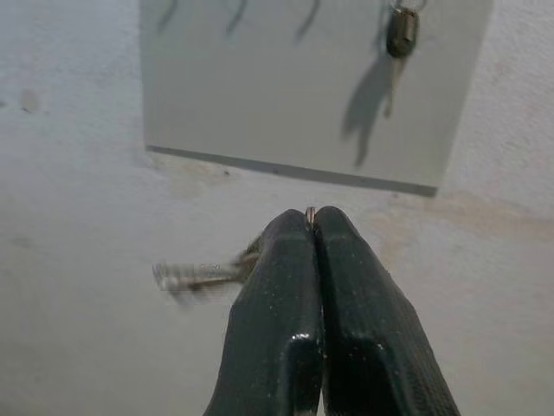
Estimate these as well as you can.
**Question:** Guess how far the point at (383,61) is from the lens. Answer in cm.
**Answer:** I'd estimate 26.8 centimetres.

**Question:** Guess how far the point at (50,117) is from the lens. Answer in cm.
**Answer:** I'd estimate 37.3 centimetres.

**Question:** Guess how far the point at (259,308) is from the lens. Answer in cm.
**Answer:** I'd estimate 6.1 centimetres.

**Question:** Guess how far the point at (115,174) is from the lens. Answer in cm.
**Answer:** I'd estimate 37.6 centimetres.

